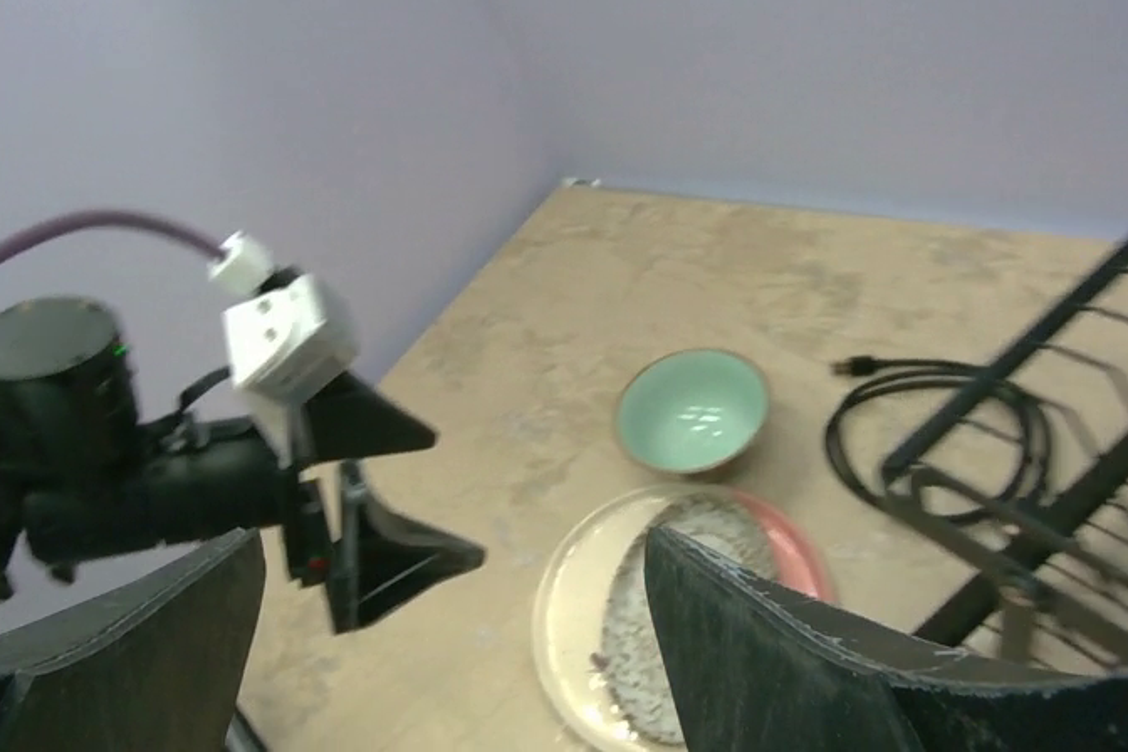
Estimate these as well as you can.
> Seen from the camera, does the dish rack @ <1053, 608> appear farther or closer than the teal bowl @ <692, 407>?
closer
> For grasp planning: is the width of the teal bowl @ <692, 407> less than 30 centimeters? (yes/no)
Yes.
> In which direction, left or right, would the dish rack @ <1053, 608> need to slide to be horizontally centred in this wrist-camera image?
left
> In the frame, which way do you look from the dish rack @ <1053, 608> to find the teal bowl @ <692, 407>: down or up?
up
